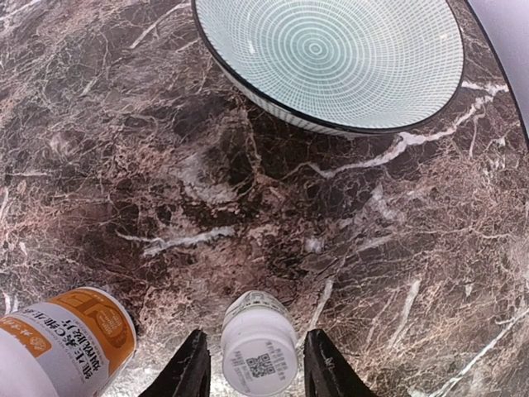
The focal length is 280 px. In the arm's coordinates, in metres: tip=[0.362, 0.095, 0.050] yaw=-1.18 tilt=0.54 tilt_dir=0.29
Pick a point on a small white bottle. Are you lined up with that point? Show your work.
Small white bottle: at (258, 341)
Going straight down, the gripper lands at: (258, 343)
Error right in the picture ~ -0.001 m
Error up in the picture ~ 0.006 m
Picture right, in the arm's axes = (cos(yaw), sin(yaw)) = (cos(-1.18), sin(-1.18)) = (0.381, -0.925)
Picture up, in the arm's axes = (-sin(yaw), cos(yaw)) = (0.925, 0.381)
Move = error right * picture right + error up * picture up = -0.001 * (0.381, -0.925) + 0.006 * (0.925, 0.381) = (0.005, 0.003) m
Target = tip + move = (0.362, 0.095) + (0.005, 0.003) = (0.367, 0.098) m
Distance to move = sqrt(0.005**2 + 0.003**2) = 0.006 m
Lined up (within 0.02 m)? 0.006 < 0.02, so yes
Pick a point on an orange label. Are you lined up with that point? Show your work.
Orange label: at (91, 306)
Going straight down, the gripper lands at: (258, 343)
Error right in the picture ~ -0.073 m
Error up in the picture ~ 0.005 m
Picture right, in the arm's axes = (cos(yaw), sin(yaw)) = (cos(-1.18), sin(-1.18)) = (0.381, -0.925)
Picture up, in the arm's axes = (-sin(yaw), cos(yaw)) = (0.925, 0.381)
Move = error right * picture right + error up * picture up = -0.073 * (0.381, -0.925) + 0.005 * (0.925, 0.381) = (-0.023, 0.069) m
Target = tip + move = (0.362, 0.095) + (-0.023, 0.069) = (0.339, 0.164) m
Distance to move = sqrt((-0.023)**2 + 0.069**2) = 0.073 m
Lined up (within 0.02 m)? 0.073 >= 0.02, so no
